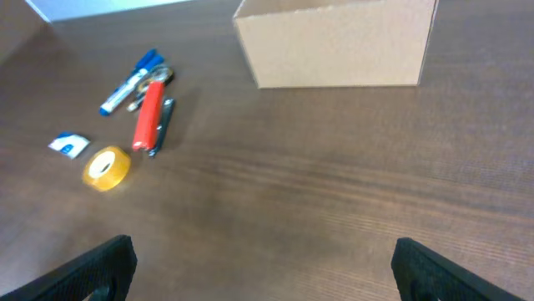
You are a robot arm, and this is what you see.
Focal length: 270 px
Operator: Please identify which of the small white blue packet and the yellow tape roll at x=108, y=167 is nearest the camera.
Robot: the yellow tape roll
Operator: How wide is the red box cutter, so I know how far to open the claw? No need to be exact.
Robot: about 1 in
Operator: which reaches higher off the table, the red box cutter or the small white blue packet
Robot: the red box cutter
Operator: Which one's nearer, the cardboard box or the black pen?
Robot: the cardboard box
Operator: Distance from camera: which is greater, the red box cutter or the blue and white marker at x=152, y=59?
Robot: the blue and white marker
